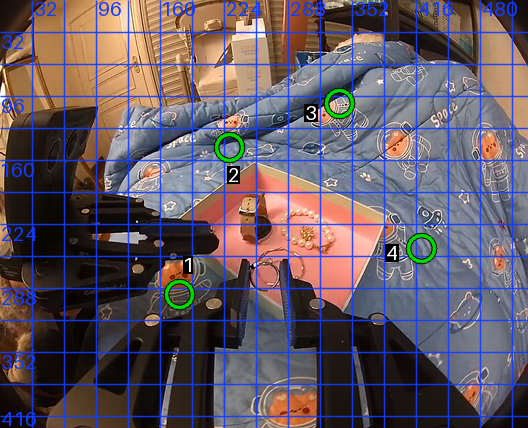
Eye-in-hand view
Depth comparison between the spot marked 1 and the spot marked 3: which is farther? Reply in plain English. The spot marked 3.
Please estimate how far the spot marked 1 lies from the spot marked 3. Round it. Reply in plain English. Around 15 inches.
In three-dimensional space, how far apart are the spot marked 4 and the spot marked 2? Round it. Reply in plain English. Best guess: 15 inches.
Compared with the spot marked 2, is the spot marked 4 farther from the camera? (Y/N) N
